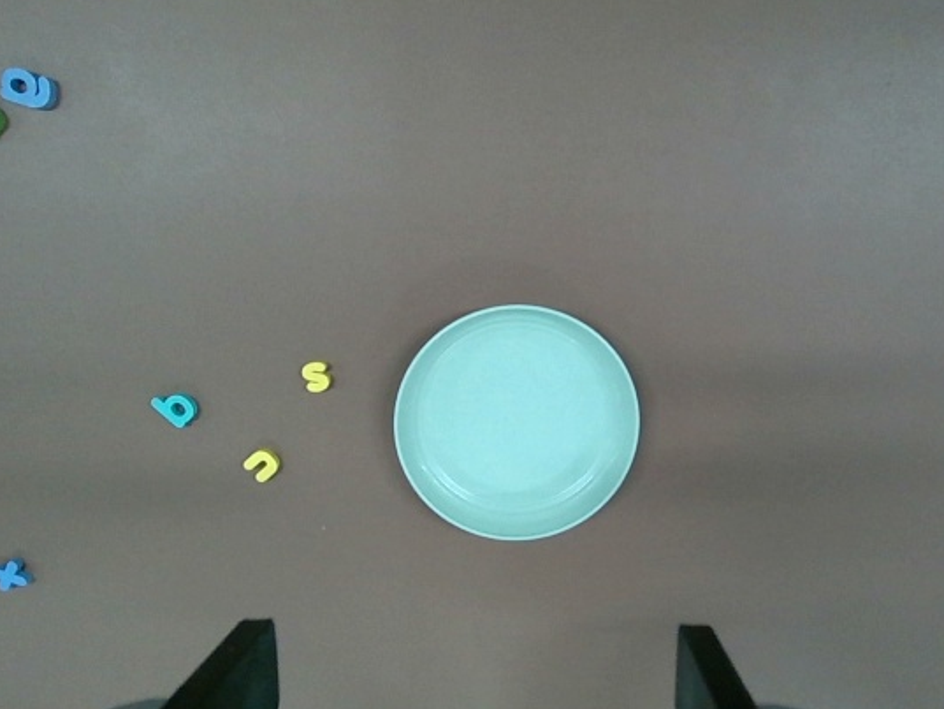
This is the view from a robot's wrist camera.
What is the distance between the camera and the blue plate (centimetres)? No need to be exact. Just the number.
57

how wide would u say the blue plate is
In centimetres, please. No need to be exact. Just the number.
20

